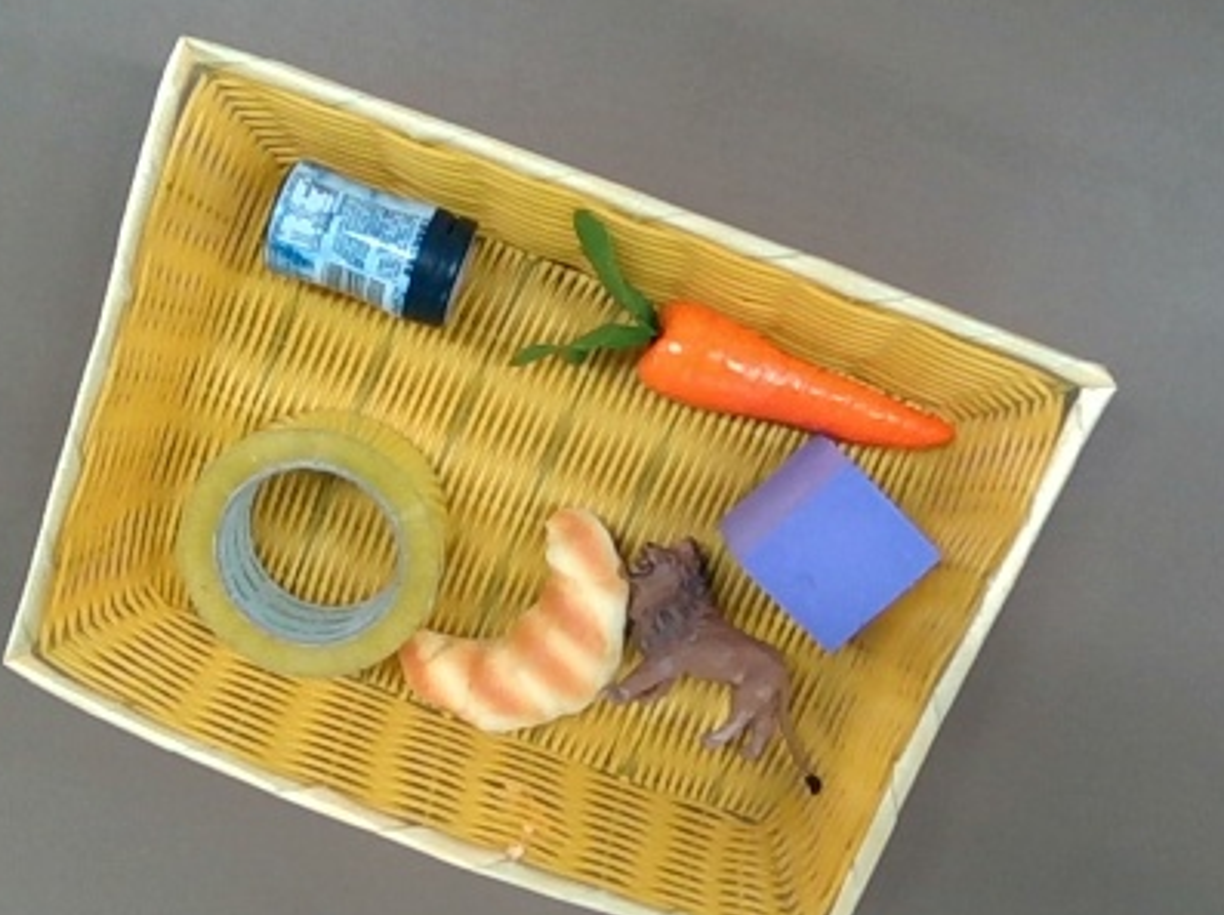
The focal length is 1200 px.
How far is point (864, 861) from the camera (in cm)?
51.6
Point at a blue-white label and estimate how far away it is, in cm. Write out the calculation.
Position in the image: (343, 235)
Edge pixels: (276, 211), (416, 261)
Span in pixels = √((416 − 276)² + (261 − 211)²) = 149 px
True span ≈ 5.9 cm
Depth = focal length × true span / span in pixels = 1200 × 5.9 / 149 = 47.5 cm
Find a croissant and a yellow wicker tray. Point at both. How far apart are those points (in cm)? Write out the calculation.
Croissant: at (516, 682), depth ≈ 53.5 cm
Yellow wicker tray: at (602, 808), depth ≈ 56.2 cm
Difference across the image ≈ 7.4 cm
Depth difference = 56.2 − 53.5 = 2.7 cm
Distance = √(difference across the image² + depth difference²) = √(7.4² + 2.7²) = 7.9 cm
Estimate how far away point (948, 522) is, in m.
0.523
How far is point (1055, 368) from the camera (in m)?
0.463
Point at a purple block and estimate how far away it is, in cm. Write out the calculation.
Position in the image: (830, 546)
Edge pixels: (766, 484), (888, 606)
Span in pixels = √((888 − 766)² + (606 − 484)²) = 173 px
True span ≈ 7.3 cm
Depth = focal length × true span / span in pixels = 1200 × 7.3 / 173 = 50.6 cm
